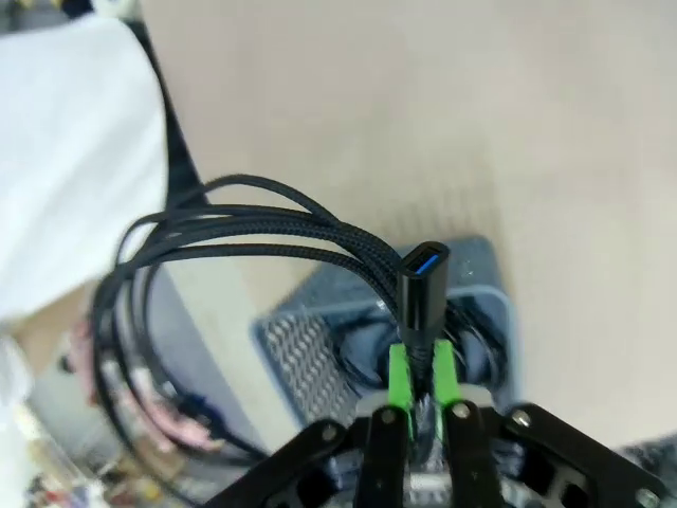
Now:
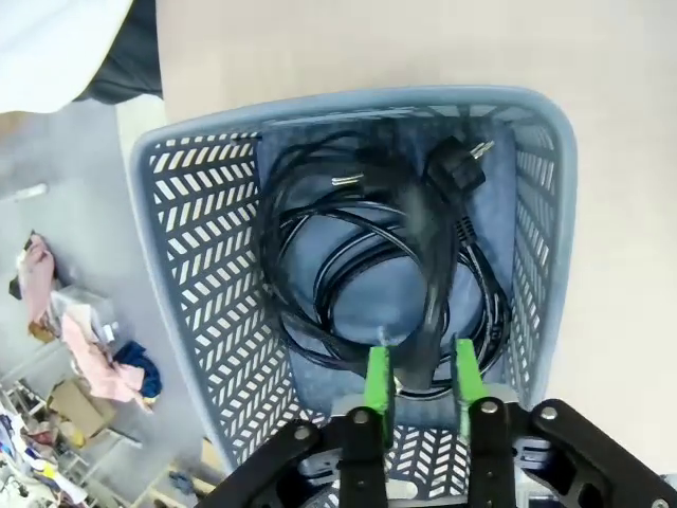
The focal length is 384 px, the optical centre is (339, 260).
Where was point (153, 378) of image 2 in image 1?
[218, 425]
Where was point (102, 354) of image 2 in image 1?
[165, 412]
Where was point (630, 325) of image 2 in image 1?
[597, 344]
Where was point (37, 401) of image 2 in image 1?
[105, 462]
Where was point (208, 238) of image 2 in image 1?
[300, 353]
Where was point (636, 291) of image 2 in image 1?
[596, 323]
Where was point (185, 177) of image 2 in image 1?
[279, 322]
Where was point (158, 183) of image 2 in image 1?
[265, 335]
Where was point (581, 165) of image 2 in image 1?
[540, 254]
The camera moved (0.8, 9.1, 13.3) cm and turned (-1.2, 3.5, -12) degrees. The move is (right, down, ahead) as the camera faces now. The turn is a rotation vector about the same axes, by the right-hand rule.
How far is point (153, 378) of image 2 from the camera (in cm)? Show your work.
In image 1: (218, 425)
Lens distortion: too large to triangulate
Estimated depth: about 200.4 cm
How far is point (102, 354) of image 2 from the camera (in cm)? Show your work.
In image 1: (165, 412)
Lens distortion: too large to triangulate
Estimated depth: about 183.2 cm
